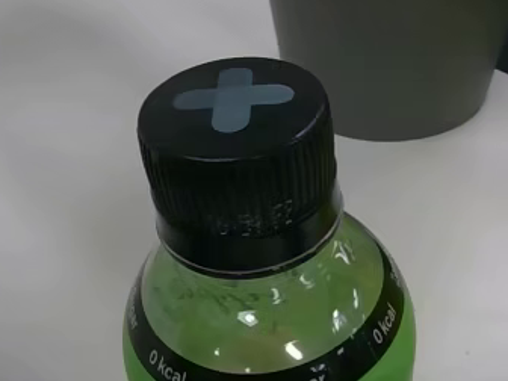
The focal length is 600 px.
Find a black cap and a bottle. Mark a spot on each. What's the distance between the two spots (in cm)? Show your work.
Black cap: at (235, 164), depth ~ 8.1 cm
Bottle: at (272, 354), depth ~ 10.1 cm
Gap in the image plane ~ 3.0 cm
Depth gap = 10.1 - 8.1 = 2.0 cm
Straight-line distance = sqrt(gap in the image plane**2 + depth gap**2) = sqrt(3.0**2 + 2.0**2) = 3.6 cm
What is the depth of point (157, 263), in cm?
10.9
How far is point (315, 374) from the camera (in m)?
0.10
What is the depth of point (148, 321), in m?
0.11
